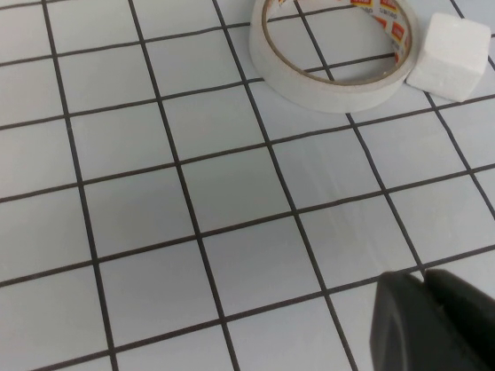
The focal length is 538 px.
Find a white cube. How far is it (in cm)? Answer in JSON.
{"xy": [450, 42], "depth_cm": 32.6}
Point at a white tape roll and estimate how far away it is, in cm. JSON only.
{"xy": [331, 40], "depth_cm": 35.5}
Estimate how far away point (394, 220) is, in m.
0.292
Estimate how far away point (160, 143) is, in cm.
30.3
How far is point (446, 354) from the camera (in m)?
0.079
